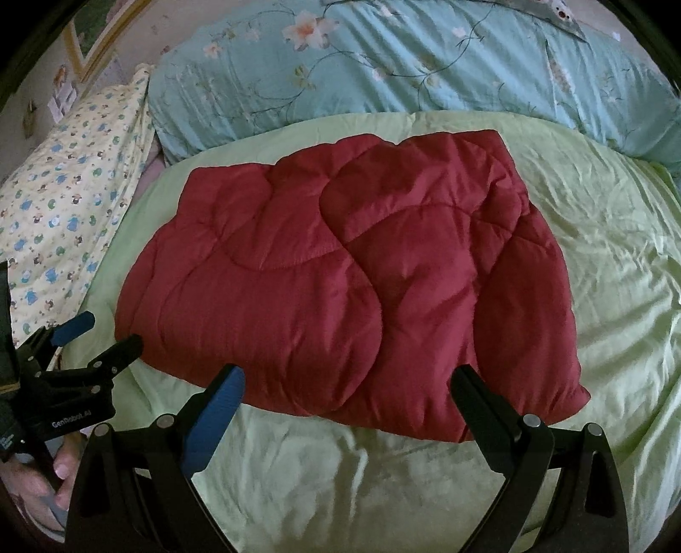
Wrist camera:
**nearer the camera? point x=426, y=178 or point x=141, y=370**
point x=426, y=178

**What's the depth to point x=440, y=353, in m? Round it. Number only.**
0.14

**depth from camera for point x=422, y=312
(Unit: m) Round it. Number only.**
0.16

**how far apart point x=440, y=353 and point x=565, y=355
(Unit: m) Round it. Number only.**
0.08

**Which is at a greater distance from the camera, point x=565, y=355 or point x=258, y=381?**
point x=258, y=381

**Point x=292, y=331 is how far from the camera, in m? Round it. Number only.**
0.17

